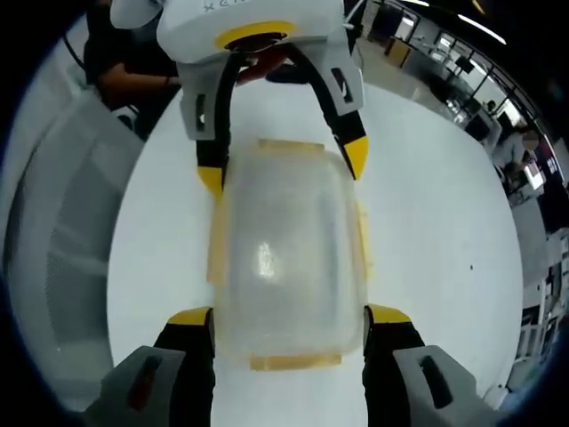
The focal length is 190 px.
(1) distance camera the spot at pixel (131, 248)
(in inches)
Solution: 6.8 in.
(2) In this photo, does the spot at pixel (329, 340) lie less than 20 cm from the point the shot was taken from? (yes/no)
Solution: Yes.
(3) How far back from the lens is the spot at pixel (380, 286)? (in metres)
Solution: 0.195 m.
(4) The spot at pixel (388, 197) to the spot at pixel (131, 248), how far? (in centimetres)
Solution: 35.7 cm.
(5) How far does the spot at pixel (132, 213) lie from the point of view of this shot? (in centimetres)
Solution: 18.9 cm.
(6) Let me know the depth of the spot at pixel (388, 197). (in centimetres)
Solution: 24.4 cm.
